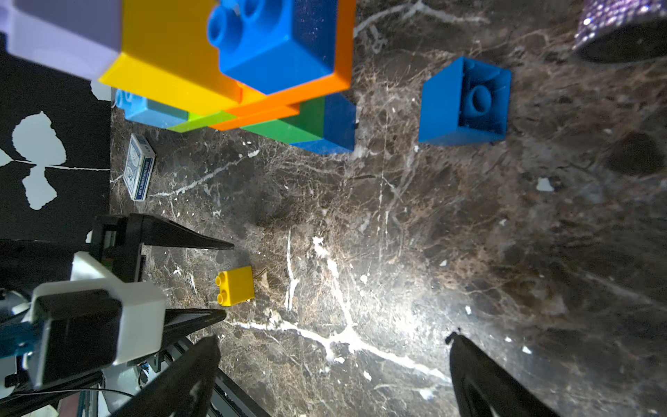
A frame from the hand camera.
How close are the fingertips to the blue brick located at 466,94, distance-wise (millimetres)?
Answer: 129 millimetres
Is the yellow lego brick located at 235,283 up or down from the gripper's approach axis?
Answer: Down
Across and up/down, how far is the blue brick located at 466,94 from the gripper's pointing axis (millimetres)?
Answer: Right: 68 millimetres; up: 86 millimetres
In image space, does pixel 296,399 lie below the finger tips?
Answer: Yes
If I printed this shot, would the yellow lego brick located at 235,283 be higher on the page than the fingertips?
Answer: Yes
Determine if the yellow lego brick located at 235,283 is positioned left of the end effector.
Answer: Yes
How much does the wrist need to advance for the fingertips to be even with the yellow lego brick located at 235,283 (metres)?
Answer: 0.117 metres
